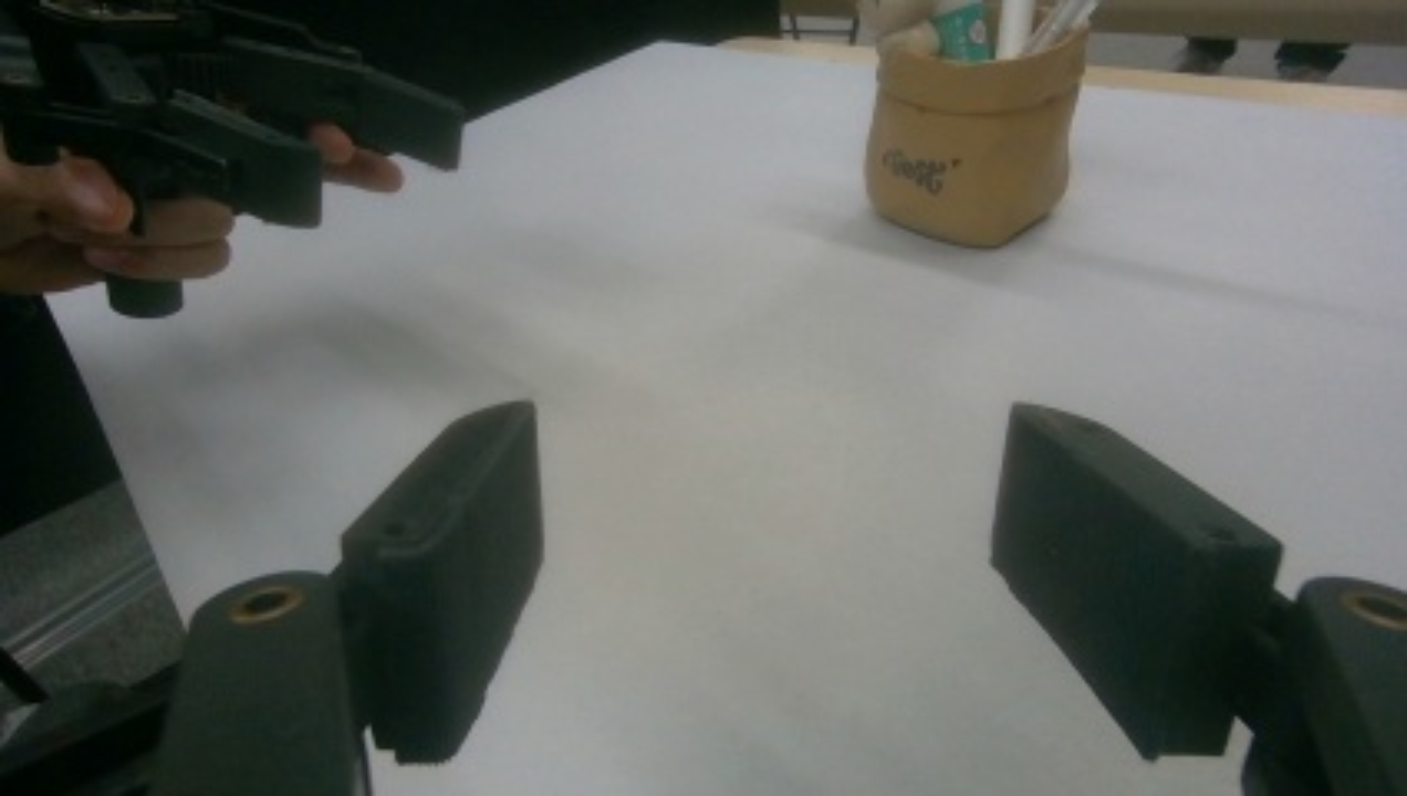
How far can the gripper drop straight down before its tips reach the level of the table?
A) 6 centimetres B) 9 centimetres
B)
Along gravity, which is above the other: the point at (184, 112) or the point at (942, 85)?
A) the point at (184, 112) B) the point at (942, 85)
A)
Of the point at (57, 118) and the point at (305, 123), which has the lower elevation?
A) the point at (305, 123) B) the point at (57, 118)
A)
